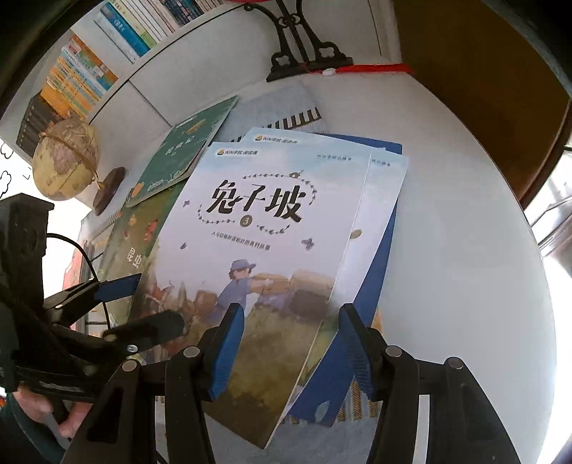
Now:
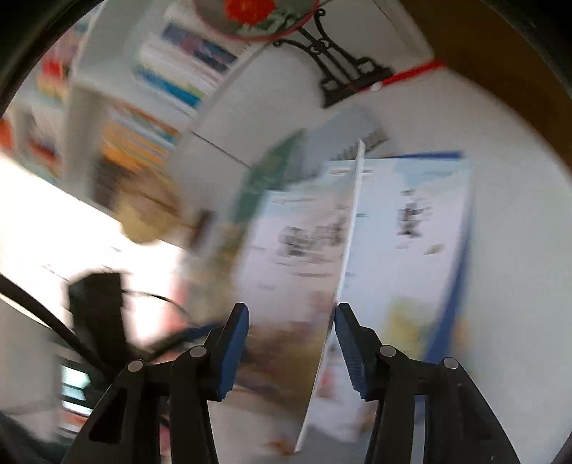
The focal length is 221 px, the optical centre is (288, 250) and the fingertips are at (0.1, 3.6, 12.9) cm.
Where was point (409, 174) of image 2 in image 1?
[343, 155]
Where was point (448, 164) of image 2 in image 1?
[387, 154]
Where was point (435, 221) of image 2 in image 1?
[364, 207]
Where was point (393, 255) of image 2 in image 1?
[315, 234]
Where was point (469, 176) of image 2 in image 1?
[406, 170]
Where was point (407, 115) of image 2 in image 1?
[353, 103]
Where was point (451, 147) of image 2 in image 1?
[391, 139]
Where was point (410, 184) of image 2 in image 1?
[342, 165]
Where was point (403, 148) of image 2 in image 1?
[339, 130]
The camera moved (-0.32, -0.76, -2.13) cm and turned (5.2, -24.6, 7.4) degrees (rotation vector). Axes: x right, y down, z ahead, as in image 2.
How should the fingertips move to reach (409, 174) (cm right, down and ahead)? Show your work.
In image 1: (343, 155)
Lens distortion: too large to triangulate
Depth by eye ≈ 16.4 cm
Right of the camera ≈ 10.5 cm
Down from the camera ≈ -6.7 cm
Offset = (right, down, depth) - fingertips = (10.5, -6.7, 16.4) - (0.1, 3.6, 12.9) = (10.4, -10.3, 3.5) cm
Is that point where the fingertips would close? no
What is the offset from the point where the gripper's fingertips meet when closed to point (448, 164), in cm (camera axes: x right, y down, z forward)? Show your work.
In image 1: (387, 154)
Lens distortion: too large to triangulate
Depth by eye ≈ 14.5 cm
Right of the camera ≈ 14.0 cm
Down from the camera ≈ -7.6 cm
Offset = (right, down, depth) - fingertips = (14.0, -7.6, 14.5) - (0.1, 3.6, 12.9) = (13.9, -11.2, 1.6) cm
Is that point where the fingertips would close? no
